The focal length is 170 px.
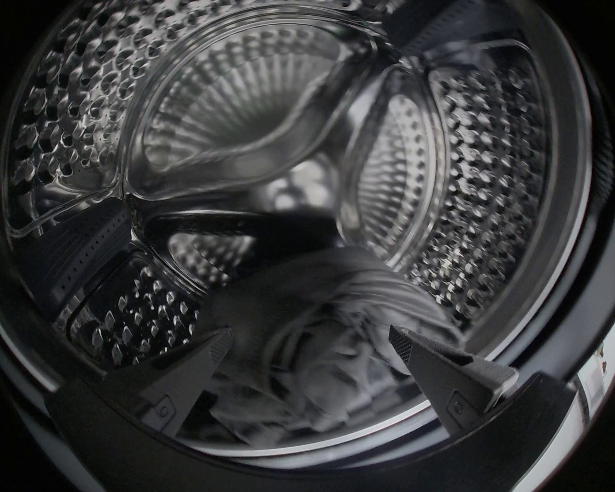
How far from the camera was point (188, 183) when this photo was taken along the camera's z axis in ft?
0.55

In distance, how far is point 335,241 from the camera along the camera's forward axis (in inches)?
9.17

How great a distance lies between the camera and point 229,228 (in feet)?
0.69

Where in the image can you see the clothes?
(308,385)

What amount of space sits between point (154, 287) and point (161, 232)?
0.08 meters

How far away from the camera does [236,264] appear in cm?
24.9

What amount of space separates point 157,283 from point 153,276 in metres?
0.01

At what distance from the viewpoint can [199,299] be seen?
24.3cm

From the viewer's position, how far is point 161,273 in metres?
0.20

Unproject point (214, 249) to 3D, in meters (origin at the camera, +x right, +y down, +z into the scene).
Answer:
(-0.135, 0.006, 0.229)

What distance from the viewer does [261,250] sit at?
235mm

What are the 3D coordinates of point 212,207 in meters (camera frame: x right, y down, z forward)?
(-0.115, -0.046, 0.185)

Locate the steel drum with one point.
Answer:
(256,114)

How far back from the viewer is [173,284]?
21.8 centimetres

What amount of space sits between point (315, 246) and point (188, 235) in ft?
0.61
